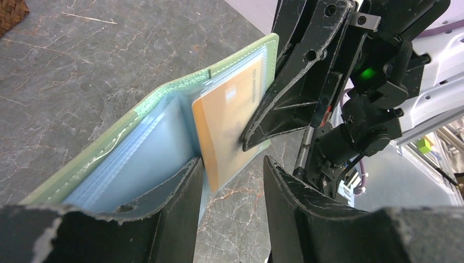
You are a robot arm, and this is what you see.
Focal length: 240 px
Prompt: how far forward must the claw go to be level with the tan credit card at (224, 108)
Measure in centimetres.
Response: around 1.4 cm

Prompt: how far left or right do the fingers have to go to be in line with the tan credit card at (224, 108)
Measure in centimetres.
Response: 0.4 cm left

